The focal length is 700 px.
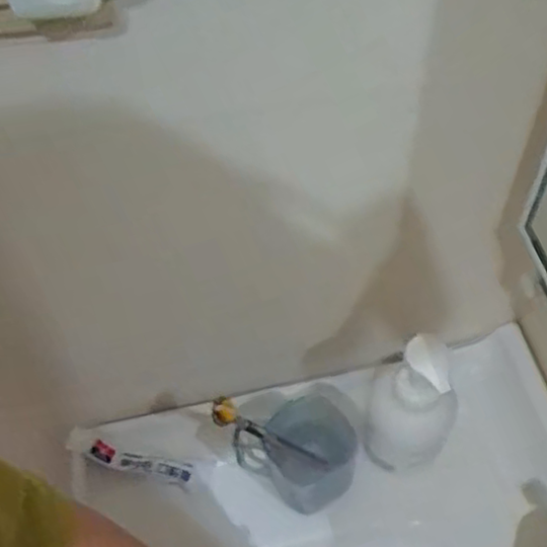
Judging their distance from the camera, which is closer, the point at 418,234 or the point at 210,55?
the point at 210,55

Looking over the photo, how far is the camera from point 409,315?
669mm

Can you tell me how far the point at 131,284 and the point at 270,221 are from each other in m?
0.134

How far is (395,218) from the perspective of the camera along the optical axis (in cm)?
56.5

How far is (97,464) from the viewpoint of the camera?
2.187 feet

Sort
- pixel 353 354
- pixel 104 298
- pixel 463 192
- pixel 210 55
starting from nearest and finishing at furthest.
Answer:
pixel 210 55 → pixel 463 192 → pixel 104 298 → pixel 353 354

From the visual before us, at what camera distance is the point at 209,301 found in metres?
0.631

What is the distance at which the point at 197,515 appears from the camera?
2.168 ft

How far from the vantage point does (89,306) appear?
23.98 inches

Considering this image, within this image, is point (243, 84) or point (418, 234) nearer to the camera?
point (243, 84)

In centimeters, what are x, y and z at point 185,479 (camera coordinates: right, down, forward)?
(-8.4, 19.8, 67.0)

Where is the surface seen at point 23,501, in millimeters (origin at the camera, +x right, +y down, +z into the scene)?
(-146, 135, 419)

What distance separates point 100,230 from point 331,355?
0.265 meters

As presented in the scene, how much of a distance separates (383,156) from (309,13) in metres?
0.124

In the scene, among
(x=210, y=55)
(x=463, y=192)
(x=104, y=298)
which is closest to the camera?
(x=210, y=55)

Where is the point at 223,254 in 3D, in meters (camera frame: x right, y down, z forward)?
(-0.041, -0.015, 0.588)

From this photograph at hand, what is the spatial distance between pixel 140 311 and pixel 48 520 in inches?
9.14

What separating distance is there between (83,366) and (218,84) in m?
0.326

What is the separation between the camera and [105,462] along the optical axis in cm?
66.7

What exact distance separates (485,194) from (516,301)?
0.176 m

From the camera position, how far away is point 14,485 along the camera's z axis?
0.416 meters

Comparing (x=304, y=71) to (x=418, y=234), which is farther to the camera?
(x=418, y=234)

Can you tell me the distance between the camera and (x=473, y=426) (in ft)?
2.214
